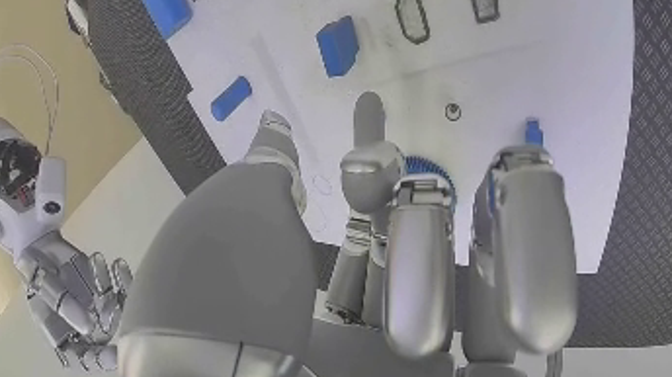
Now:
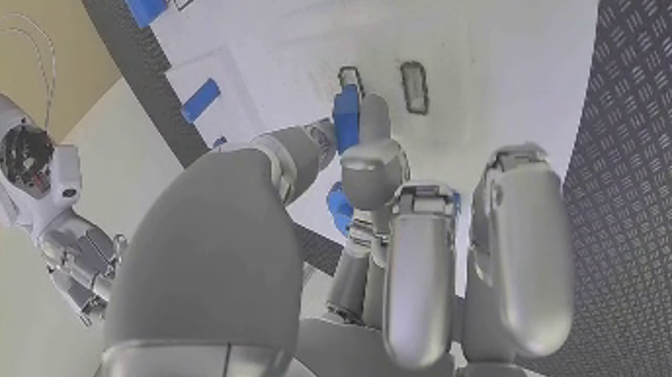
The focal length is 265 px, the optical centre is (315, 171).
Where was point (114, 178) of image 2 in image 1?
[130, 245]
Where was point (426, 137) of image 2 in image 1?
[499, 50]
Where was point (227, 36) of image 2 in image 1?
[261, 18]
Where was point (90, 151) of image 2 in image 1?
[106, 217]
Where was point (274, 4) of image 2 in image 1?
out of view
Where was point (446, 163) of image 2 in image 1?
[521, 78]
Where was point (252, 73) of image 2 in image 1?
[290, 52]
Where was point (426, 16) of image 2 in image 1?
out of view
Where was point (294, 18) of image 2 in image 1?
out of view
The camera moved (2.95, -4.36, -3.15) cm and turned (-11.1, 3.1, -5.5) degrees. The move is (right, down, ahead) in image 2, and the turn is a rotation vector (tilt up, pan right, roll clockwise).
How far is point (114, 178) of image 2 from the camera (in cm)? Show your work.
Match in image 1: (130, 245)
Lens distortion: too large to triangulate
Depth: about 116.2 cm
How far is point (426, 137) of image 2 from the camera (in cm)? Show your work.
Match in image 1: (499, 50)
Lens distortion: too large to triangulate
Depth: about 13.0 cm
